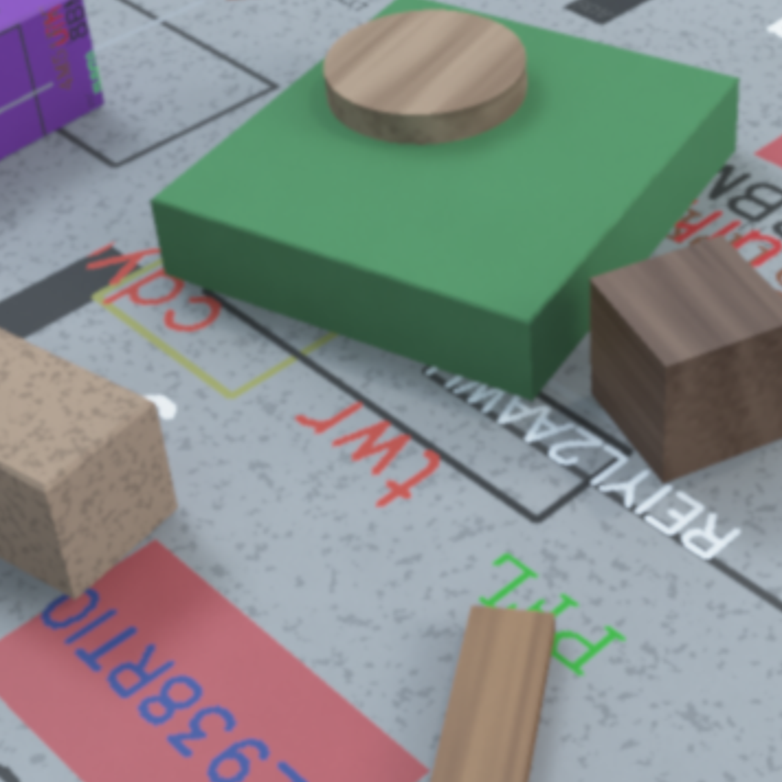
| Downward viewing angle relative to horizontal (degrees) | 41 |
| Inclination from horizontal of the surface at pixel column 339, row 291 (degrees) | 90 |
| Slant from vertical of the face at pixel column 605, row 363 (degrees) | 0 |
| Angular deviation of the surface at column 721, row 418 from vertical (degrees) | 0 |
